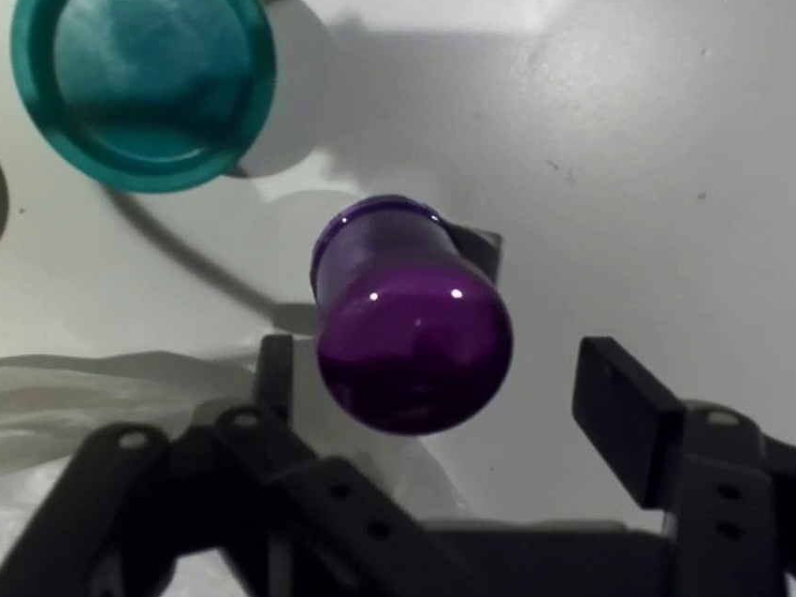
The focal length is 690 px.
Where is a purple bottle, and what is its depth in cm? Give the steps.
Pixel: (412, 339)
Edge pixels: (319, 321), (506, 308)
Size in the image = √((506 − 319)² + (321 − 308)²) = 187 px
Real size ≈ 4.1 cm
Distance = focal length × real size / size in the image = 690 × 4.1 / 187 = 15.1 cm
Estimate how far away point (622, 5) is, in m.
0.18
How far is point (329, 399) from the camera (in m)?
0.23
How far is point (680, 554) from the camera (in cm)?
8.0
